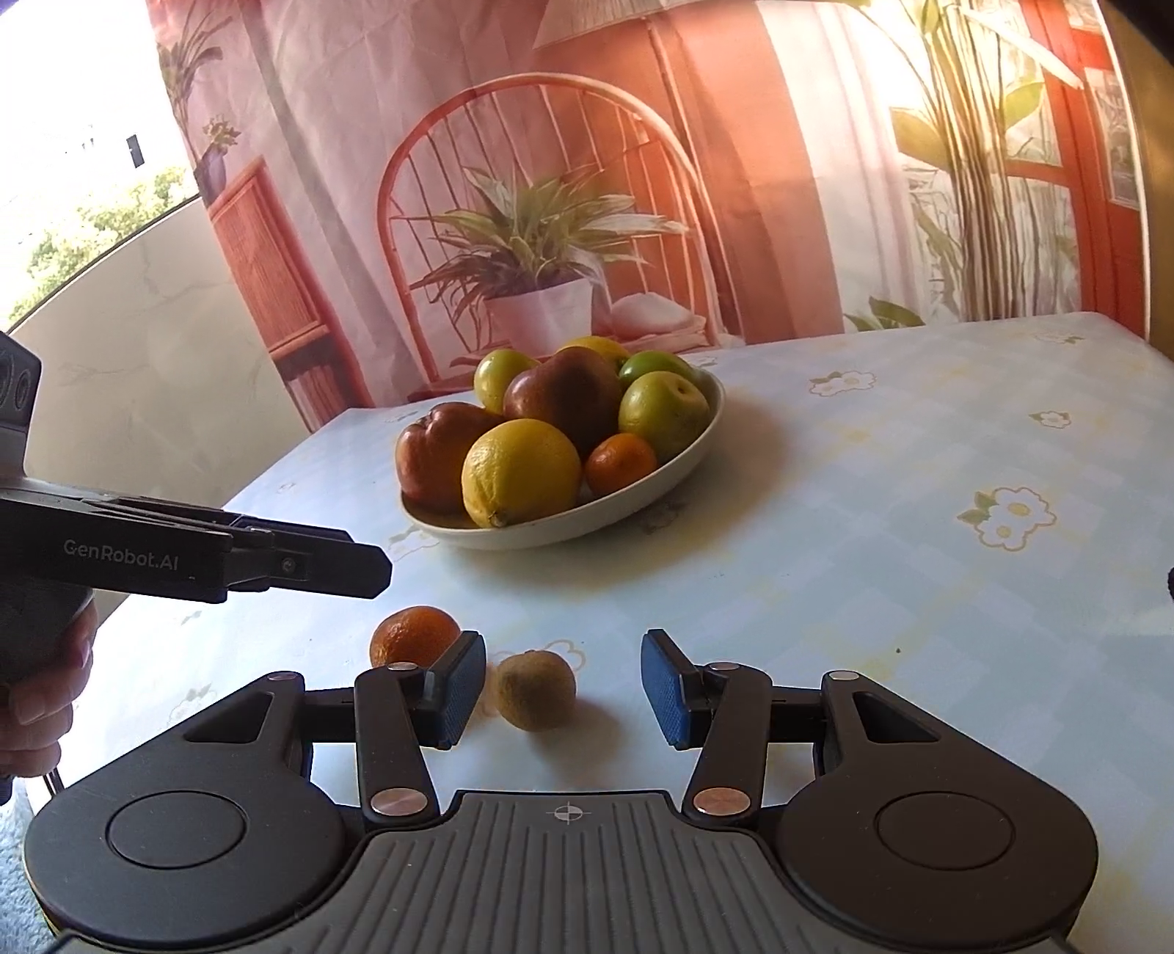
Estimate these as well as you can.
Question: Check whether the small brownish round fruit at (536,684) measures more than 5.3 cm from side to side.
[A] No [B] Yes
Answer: A

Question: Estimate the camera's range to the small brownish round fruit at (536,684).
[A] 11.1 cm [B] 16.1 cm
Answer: B

